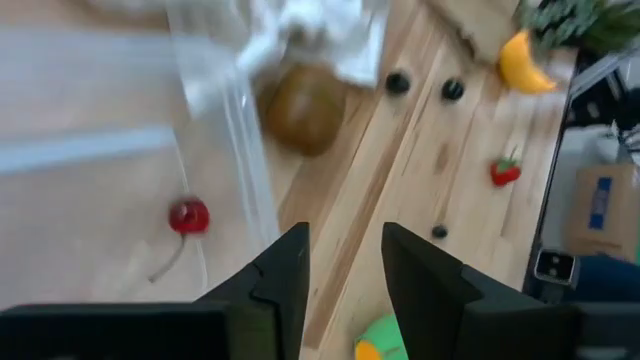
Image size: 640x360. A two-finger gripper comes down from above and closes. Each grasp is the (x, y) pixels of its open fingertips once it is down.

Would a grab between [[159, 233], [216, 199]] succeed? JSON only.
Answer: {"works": false, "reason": "slips"}

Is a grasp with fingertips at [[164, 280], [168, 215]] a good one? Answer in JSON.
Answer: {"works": false, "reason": "slips"}

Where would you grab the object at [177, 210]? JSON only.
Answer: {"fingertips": [[190, 178], [192, 255]]}

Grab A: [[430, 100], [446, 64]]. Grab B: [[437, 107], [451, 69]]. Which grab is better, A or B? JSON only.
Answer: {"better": "B", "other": "slips"}

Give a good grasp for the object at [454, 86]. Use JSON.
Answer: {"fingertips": [[442, 70], [451, 112]]}

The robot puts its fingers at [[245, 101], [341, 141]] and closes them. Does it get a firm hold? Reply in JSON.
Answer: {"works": true}

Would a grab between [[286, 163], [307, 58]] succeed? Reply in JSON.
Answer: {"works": true}

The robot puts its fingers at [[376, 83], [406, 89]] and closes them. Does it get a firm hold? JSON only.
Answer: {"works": true}

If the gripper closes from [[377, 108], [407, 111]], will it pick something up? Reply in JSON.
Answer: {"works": false, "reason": "misses"}

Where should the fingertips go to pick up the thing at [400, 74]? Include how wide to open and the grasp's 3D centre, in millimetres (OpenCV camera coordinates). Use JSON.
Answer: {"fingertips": [[391, 103], [393, 65]], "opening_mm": 38, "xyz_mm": [68, -95, 313]}

